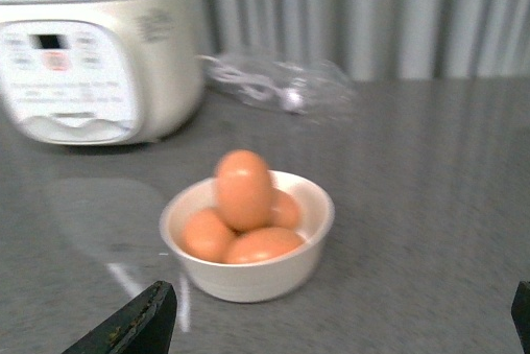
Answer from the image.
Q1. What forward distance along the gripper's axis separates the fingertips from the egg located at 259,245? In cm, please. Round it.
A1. 15 centimeters

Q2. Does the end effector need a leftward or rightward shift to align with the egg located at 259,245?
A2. left

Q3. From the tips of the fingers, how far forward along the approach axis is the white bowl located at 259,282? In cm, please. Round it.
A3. 13 centimeters

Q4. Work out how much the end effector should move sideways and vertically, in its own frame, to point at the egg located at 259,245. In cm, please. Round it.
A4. left 4 centimeters / down 9 centimeters

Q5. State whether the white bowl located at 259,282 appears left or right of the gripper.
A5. left

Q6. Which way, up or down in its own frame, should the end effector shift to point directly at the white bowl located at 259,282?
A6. down

